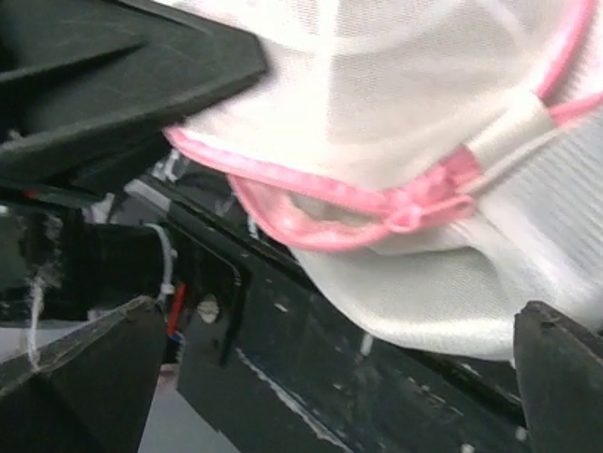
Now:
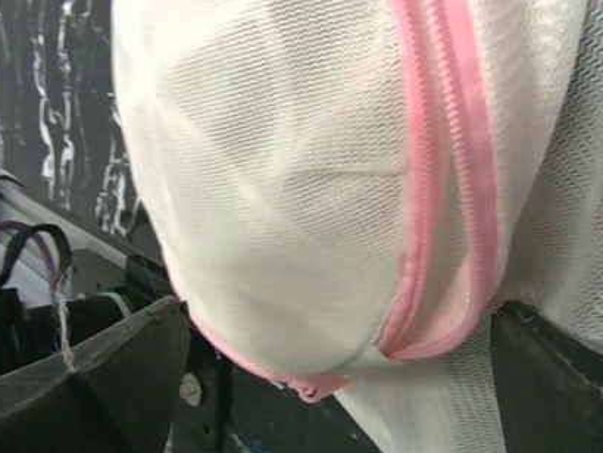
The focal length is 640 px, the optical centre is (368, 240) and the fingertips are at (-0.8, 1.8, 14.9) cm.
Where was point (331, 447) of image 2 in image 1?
[318, 359]
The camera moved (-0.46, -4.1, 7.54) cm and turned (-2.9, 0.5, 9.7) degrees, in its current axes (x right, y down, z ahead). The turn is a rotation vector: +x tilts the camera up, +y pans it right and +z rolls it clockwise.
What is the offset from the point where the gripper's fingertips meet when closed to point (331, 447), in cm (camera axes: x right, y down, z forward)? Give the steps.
In image 1: (318, 359)
Lens distortion: small
Without the rotation = (318, 359) rotated by (2.9, -0.5, -9.7) degrees = (331, 333)
Parallax in y = 333 - 447 = -114 px
Pixels from centre = 333 - 240 = 93 px
Depth = (focal length * move down - pixels from centre * move ahead) / parallax = (640 * (-4.1) - 93 * 7.54) / (-114) = (-2624 - 701.22) / (-114) = -3325.22 / (-114) = 29.2 cm
Right of the camera = (x - centre x) * depth / focal length = (331 - 368) * 29.2 / 640 = -1.7 cm
Down from the camera = (y - centre y) * depth / focal length = (447 - 240) * 29.2 / 640 = 9.4 cm
From the fingertips = (right, down, depth) - fingertips = (-1.7, 9.4, 29.2) - (-0.8, 1.8, 14.9) = (-0.9, 7.6, 14.3) cm
Between the fingers? no
